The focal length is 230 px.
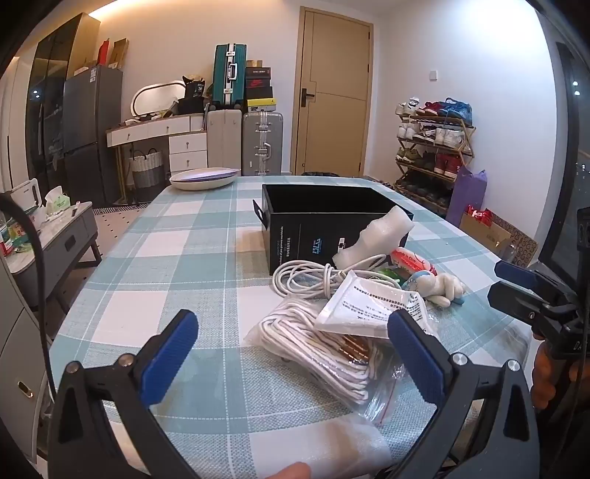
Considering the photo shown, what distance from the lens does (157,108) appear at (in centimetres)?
167.1

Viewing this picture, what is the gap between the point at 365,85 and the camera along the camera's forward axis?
210.6 centimetres

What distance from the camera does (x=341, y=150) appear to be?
8.163ft

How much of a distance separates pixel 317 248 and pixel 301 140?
94.18 inches

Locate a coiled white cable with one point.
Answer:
(313, 276)

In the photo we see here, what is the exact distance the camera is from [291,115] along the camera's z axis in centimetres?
215.8

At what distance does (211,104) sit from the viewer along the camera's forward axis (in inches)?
62.42

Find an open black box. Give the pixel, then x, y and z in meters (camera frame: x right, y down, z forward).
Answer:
(332,206), at (0.061, -0.060, 0.350)

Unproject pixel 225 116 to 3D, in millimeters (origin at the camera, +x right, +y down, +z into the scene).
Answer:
(-567, -1073, 1604)

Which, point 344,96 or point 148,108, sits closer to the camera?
point 148,108

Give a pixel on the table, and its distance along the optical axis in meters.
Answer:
[155, 258], 0.261 meters

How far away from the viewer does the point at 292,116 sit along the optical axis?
2.16m

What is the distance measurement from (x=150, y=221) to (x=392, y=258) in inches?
15.84

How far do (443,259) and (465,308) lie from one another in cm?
11.9

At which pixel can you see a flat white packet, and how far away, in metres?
[369, 306], 0.158 metres

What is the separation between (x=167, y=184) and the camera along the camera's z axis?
1.85m

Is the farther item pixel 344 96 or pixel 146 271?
pixel 344 96

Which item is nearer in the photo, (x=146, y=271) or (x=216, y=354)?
(x=216, y=354)

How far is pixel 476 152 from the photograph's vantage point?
43.96 inches

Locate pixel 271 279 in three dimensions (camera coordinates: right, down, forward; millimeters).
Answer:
(-25, 38, 248)

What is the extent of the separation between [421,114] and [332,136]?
1.21m
